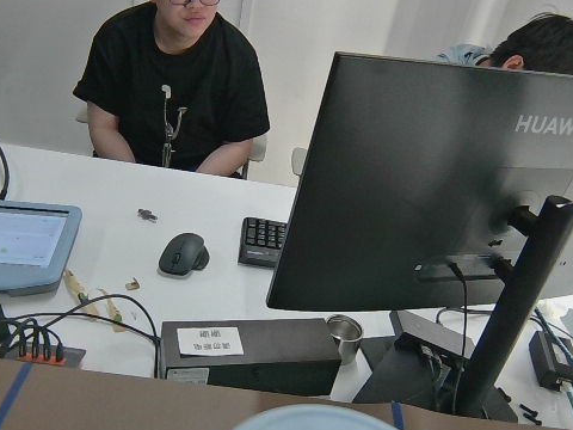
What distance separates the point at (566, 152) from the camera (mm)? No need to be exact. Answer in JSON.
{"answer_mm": 626}
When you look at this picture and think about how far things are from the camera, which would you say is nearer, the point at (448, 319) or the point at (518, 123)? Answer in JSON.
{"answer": "point at (518, 123)"}
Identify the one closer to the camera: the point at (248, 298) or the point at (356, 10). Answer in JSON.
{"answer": "point at (248, 298)"}
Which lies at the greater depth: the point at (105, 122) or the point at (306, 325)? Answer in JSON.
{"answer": "point at (105, 122)"}
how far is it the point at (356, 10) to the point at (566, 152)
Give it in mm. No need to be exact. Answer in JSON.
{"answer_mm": 1778}
